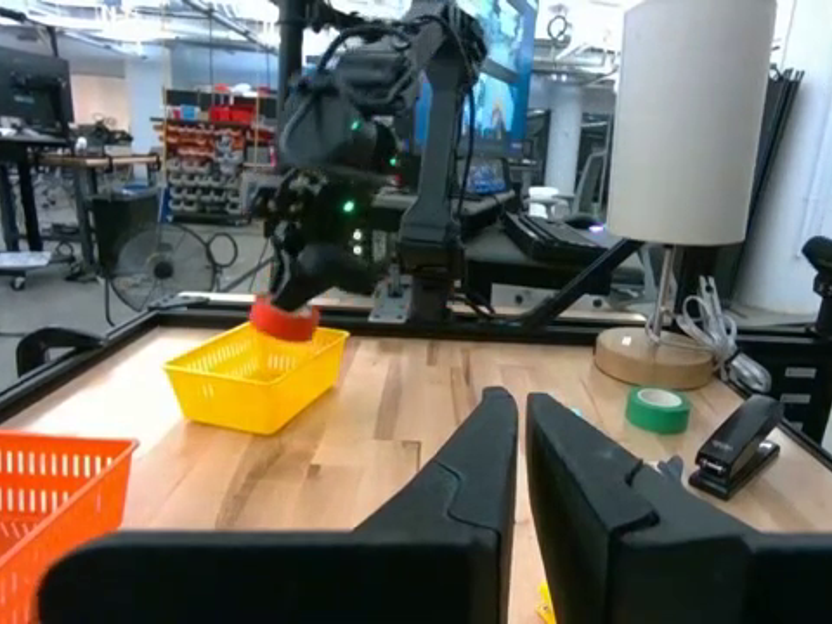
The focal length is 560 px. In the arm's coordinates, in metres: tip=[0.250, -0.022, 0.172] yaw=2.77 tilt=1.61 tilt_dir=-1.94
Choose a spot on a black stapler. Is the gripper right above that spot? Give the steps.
Black stapler: pixel (735, 453)
Spot straight below the gripper: below the image
Offset right in the image ≈ 0.204 m
Offset up in the image ≈ 0.277 m
Image right, in the arm's axes = (cos(yaw), sin(yaw)) = (cos(2.77), sin(2.77)) = (-0.932, 0.363)
Image up, in the arm's axes = (-sin(yaw), cos(yaw)) = (-0.363, -0.932)
Move = offset right * image right + offset up * image up = 0.204 * (-0.932, 0.363) + 0.277 * (-0.363, -0.932) = (-0.291, -0.184) m
Target = tip + move = (0.250, -0.022) + (-0.291, -0.184) = (-0.041, -0.206) m
Length of the move = sqrt((-0.291)^2 + (-0.184)^2) = 0.344 m
Lined up (within 0.02 m)? 0.344 >= 0.02, so no
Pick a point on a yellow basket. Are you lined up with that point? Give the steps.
Yellow basket: pixel (227, 387)
Spot straight below the gripper: below the image
Offset right in the image ≈ -0.201 m
Offset up in the image ≈ 0.326 m
Image right, in the arm's axes = (cos(yaw), sin(yaw)) = (cos(2.77), sin(2.77)) = (-0.932, 0.363)
Image up, in the arm's axes = (-sin(yaw), cos(yaw)) = (-0.363, -0.932)
Move = offset right * image right + offset up * image up = -0.201 * (-0.932, 0.363) + 0.326 * (-0.363, -0.932) = (0.069, -0.377) m
Target = tip + move = (0.250, -0.022) + (0.069, -0.377) = (0.319, -0.399) m
Length of the move = sqrt(0.069^2 + (-0.377)^2) = 0.383 m
Lined up (within 0.02 m)? 0.383 >= 0.02, so no
